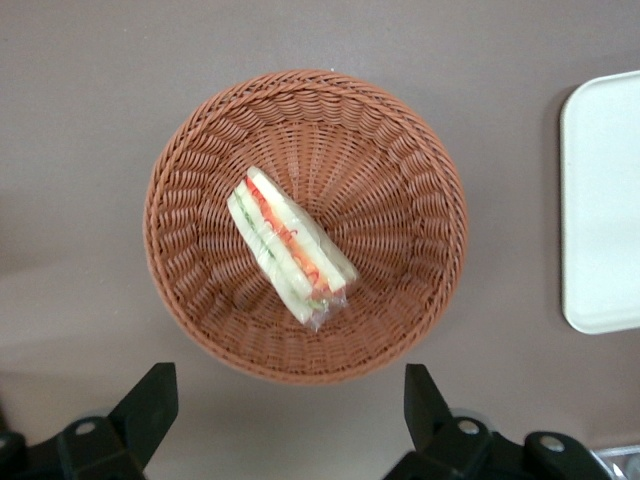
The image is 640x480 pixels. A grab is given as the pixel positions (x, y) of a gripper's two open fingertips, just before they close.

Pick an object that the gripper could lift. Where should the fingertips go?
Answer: [[266, 296], [330, 228]]

